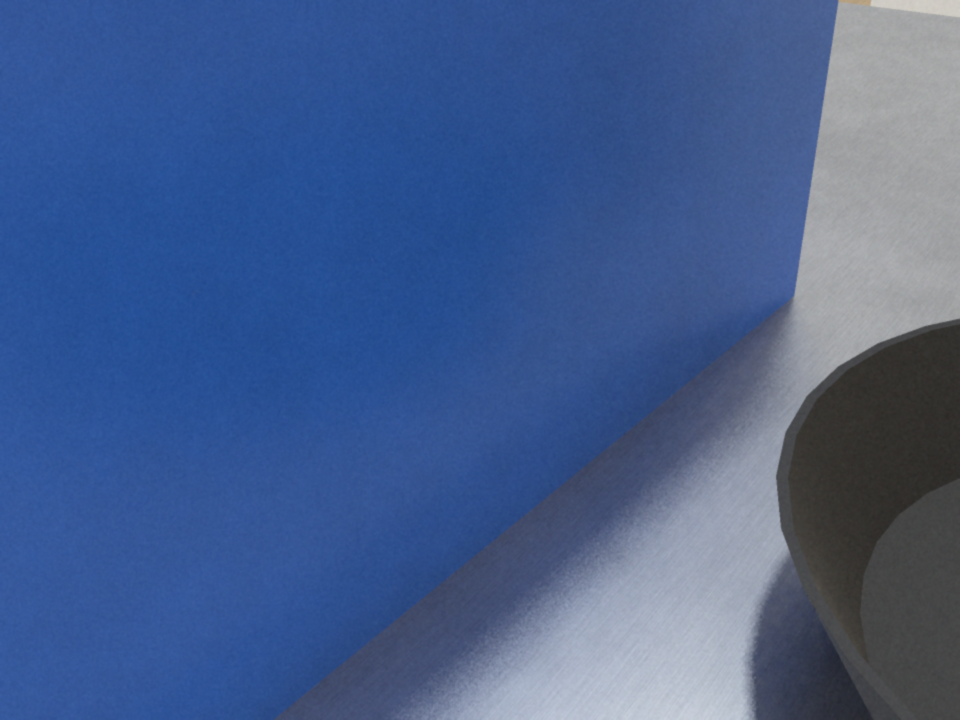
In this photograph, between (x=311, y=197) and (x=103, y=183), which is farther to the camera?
(x=311, y=197)

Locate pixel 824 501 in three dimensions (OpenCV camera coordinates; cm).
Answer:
(9.4, 3.8, 29.9)

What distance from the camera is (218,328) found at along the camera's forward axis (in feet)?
0.712

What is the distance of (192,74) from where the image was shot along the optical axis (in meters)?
0.193

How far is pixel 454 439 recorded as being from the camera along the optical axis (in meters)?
0.296

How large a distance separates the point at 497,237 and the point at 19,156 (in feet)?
0.436

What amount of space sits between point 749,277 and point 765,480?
0.097m

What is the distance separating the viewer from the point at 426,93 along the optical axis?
9.56 inches

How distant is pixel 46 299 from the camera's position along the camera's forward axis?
0.607 feet

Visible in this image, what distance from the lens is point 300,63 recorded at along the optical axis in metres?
0.212

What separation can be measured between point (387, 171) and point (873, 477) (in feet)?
0.582

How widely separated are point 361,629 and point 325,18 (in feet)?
0.516

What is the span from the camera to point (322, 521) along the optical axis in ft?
0.861

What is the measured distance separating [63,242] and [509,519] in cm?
18.2

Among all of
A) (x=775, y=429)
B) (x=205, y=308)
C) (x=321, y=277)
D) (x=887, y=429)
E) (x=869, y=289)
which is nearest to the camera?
(x=205, y=308)

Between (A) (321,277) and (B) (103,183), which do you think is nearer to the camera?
(B) (103,183)

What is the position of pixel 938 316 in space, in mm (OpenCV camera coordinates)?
(186, -18, 446)

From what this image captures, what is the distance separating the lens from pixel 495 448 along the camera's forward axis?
0.314 m

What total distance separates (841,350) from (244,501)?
10.53 inches

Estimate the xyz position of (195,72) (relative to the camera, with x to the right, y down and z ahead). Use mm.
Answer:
(-50, -51, 194)

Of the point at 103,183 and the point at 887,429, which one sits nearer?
the point at 103,183

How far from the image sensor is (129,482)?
0.212 metres

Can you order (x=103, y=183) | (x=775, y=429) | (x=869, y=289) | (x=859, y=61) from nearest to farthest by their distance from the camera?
1. (x=103, y=183)
2. (x=775, y=429)
3. (x=869, y=289)
4. (x=859, y=61)
